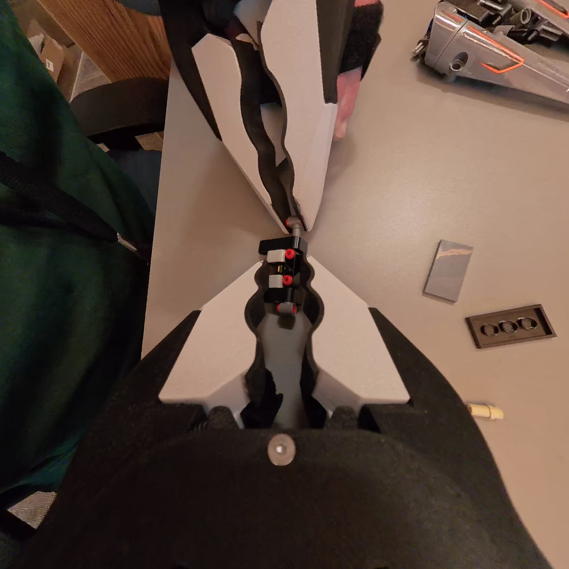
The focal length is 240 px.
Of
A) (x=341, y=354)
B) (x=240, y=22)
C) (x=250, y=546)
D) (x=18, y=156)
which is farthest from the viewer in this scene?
(x=18, y=156)

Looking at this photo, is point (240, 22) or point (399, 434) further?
point (240, 22)

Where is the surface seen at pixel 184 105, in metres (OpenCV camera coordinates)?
(-0.092, -0.164, 0.218)

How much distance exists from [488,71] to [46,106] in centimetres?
28.5

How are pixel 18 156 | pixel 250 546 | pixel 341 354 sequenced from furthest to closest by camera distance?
1. pixel 18 156
2. pixel 341 354
3. pixel 250 546

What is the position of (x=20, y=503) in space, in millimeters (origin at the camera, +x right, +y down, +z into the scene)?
(-526, 438, 477)

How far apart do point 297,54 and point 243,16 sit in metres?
0.045

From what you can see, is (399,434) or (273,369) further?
(273,369)

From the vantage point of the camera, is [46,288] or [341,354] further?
[46,288]

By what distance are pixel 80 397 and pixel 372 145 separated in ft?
0.893

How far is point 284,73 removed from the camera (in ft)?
0.344

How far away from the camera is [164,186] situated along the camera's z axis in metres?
0.200

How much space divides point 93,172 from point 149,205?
9.2 centimetres

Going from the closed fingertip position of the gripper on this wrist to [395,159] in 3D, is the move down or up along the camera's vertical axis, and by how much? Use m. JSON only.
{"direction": "up", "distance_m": 0.066}

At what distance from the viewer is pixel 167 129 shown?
21.6cm

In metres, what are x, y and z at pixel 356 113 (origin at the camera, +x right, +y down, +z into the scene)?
(0.051, -0.122, 0.170)

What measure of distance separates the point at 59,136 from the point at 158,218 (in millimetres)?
80

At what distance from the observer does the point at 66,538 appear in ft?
0.126

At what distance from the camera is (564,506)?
99mm

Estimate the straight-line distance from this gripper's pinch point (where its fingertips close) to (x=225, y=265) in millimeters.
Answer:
45

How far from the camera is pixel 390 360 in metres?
0.073

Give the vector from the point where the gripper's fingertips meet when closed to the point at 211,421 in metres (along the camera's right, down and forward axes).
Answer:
(-0.018, 0.048, -0.095)

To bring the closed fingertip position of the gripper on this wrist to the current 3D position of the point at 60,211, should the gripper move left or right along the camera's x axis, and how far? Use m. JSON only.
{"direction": "left", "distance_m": 0.140}

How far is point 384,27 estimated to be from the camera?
0.597 feet

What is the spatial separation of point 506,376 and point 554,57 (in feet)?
0.624

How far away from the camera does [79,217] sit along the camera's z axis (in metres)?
0.156

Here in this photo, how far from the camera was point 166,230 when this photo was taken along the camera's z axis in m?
0.188
